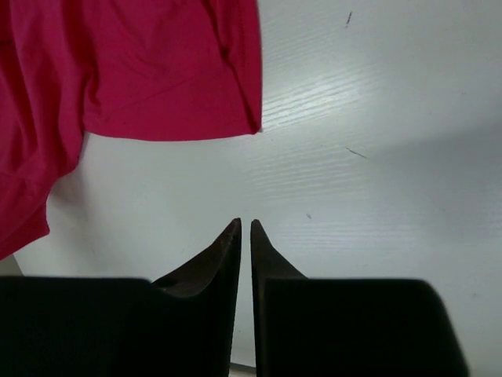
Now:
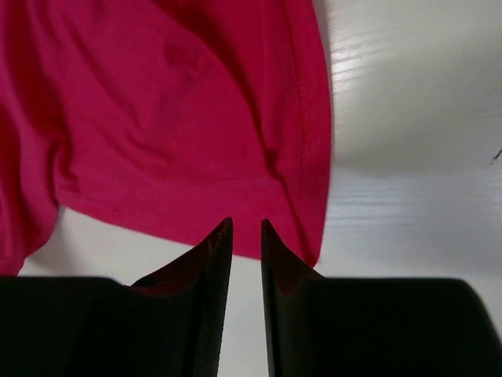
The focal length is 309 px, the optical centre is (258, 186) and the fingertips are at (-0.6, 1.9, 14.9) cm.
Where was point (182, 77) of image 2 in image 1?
[170, 4]
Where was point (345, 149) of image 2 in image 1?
[267, 42]
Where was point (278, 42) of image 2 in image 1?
out of view
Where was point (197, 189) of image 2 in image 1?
[180, 88]
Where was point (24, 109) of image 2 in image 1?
[69, 48]
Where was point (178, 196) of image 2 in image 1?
[168, 98]
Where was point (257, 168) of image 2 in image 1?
[217, 60]
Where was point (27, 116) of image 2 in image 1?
[70, 54]
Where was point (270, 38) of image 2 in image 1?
out of view
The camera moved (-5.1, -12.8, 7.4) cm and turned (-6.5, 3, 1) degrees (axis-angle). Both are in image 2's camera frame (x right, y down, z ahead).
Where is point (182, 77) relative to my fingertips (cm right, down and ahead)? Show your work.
Match in image 1: (170, 4)
Lens distortion: small
With the camera's turn undone = (170, 4) rotated by (6.5, -3, -1) degrees = (141, -49)
Parallax in y = -49 - 77 = -126 px
Pixels from centre = -49 - 186 = -235 px
Depth = (focal length * move down - pixels from centre * move ahead) / parallax = (309 * (-12.8) - (-235) * 7.4) / (-126) = (-3955.2 - (-1739)) / (-126) = -2216.2 / (-126) = 17.6 cm
Right of the camera = (x - centre x) * depth / focal length = (182 - 258) * 17.6 / 309 = -4.3 cm
Down from the camera = (y - centre y) * depth / focal length = (77 - 186) * 17.6 / 309 = -6.2 cm
Offset = (right, down, depth) - fingertips = (-4.3, -6.2, 17.6) - (-0.6, 1.9, 14.9) = (-3.7, -8.1, 2.7) cm
Between the fingers? no
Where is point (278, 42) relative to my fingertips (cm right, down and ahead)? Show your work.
Match in image 1: out of view, so can't triangulate
Estimated depth ~ 14.5 cm
Right of the camera = (x - centre x) * depth / focal length = (278 - 258) * 14.5 / 309 = 0.9 cm
Down from the camera = (y - centre y) * depth / focal length = (42 - 186) * 14.5 / 309 = -6.8 cm
Offset = (right, down, depth) - fingertips = (0.9, -6.8, 14.5) - (-0.6, 1.9, 14.9) = (1.5, -8.7, -0.4) cm
Between the fingers? no
